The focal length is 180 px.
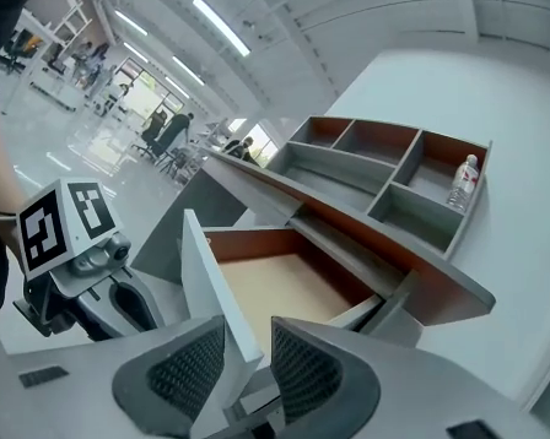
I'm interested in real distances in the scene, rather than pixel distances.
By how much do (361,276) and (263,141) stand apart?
461.6 cm

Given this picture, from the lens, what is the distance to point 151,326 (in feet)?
0.484

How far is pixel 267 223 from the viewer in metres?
0.367

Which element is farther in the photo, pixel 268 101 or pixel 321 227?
pixel 268 101

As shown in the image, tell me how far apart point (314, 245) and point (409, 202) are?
408 millimetres

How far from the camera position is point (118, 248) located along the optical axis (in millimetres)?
141

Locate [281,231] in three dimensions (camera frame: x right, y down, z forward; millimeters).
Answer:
(12, 20, 317)

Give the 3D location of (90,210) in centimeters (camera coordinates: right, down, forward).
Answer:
(-16.1, -1.0, 11.7)

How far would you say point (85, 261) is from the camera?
0.106 metres

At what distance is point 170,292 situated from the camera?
33.48 inches

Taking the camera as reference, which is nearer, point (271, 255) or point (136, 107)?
point (271, 255)

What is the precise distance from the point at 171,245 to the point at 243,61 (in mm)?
4003

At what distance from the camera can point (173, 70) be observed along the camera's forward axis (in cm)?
388.7

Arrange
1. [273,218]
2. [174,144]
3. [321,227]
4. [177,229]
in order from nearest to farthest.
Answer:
[321,227] → [273,218] → [177,229] → [174,144]

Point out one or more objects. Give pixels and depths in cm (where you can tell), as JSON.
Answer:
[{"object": "bottle", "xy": [459, 179]}, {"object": "compartment shelf", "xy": [386, 171], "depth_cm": 61.6}]

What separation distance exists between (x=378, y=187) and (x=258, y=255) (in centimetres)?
61.0

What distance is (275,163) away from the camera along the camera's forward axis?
3.319 ft

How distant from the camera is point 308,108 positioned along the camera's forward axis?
3.253 metres
